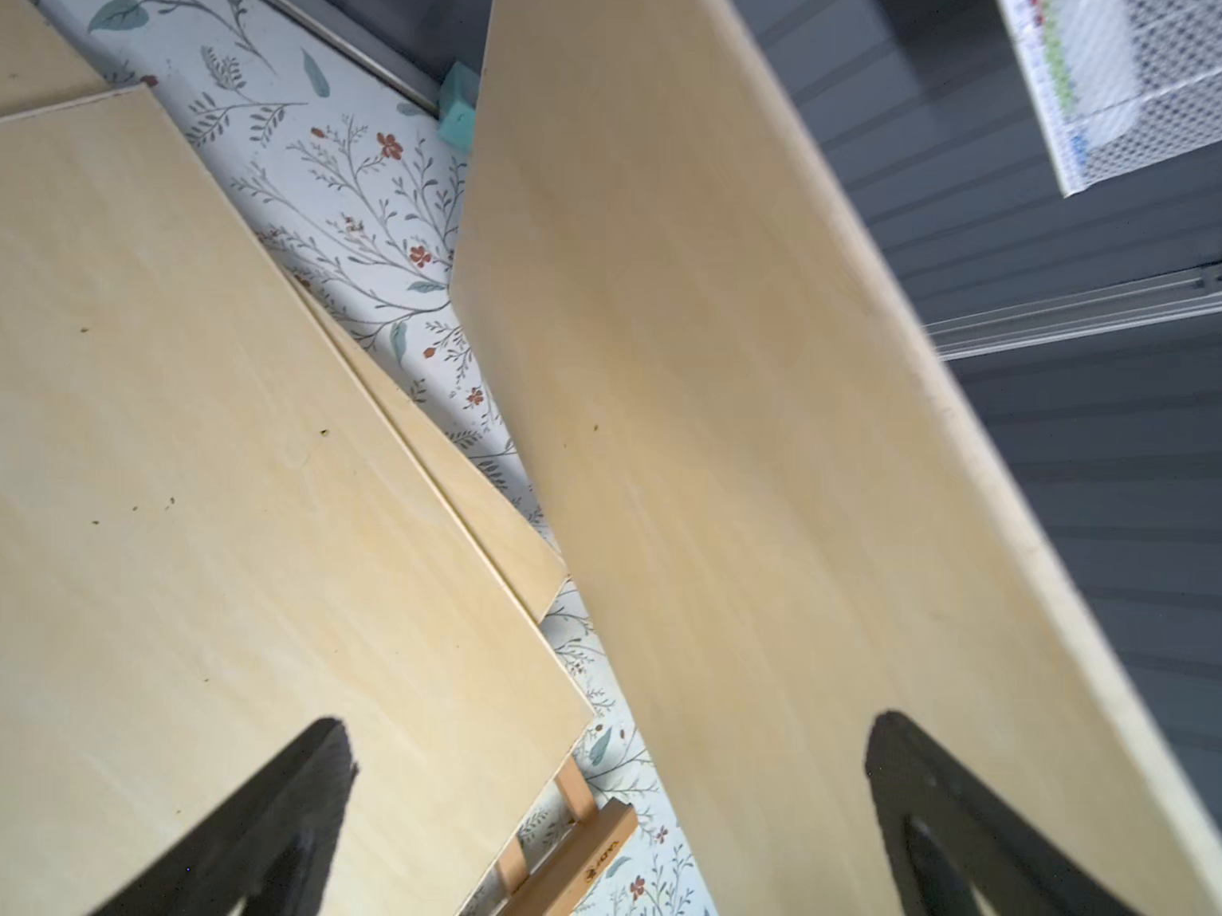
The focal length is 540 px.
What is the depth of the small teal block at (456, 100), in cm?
40.2
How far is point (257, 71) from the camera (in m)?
0.342
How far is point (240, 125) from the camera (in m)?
0.334
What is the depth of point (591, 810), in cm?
44.8
